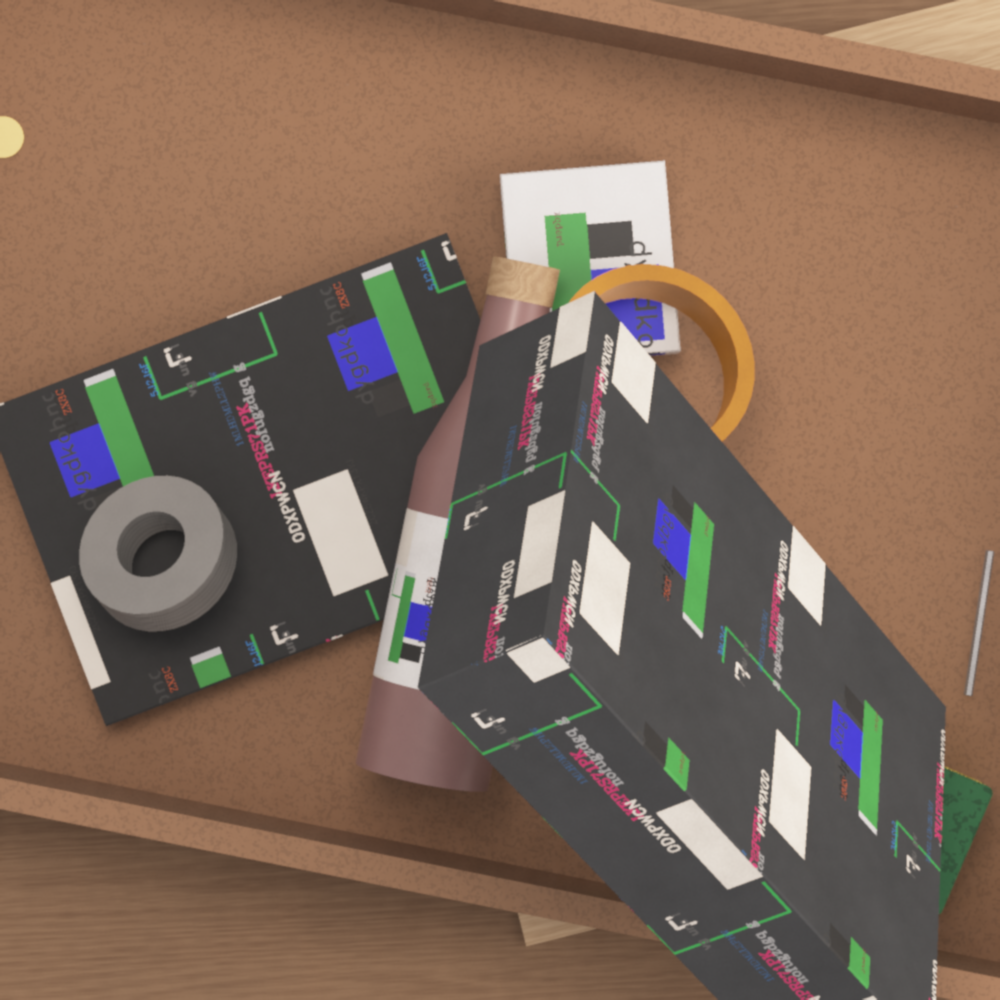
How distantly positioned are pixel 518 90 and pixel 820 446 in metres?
0.212

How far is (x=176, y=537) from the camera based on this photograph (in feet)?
5.365

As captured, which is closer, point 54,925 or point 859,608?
point 859,608

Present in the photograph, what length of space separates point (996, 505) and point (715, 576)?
0.833 ft

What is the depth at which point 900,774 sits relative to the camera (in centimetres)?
151.9

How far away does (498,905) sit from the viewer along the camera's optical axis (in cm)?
158.0

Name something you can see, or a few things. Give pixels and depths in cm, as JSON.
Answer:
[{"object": "box", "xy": [683, 678], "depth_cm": 138.6}, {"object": "book", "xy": [271, 452], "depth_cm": 163.5}]

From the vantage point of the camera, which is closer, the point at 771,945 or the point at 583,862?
the point at 771,945

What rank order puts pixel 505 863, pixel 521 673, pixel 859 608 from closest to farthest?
pixel 521 673
pixel 859 608
pixel 505 863

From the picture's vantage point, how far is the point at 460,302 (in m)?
1.636

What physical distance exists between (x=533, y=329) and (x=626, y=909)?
279 millimetres

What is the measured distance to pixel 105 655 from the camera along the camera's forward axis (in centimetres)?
163.5

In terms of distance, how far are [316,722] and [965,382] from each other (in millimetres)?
333

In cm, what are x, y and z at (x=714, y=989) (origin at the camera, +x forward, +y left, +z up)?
(143.1, -8.4, -19.3)

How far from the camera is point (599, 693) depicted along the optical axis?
4.350 feet

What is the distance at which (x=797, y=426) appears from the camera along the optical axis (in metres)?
1.653

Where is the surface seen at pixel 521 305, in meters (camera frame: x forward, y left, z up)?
(1.586, -0.009, 0.085)

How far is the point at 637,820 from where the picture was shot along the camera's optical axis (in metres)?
1.369
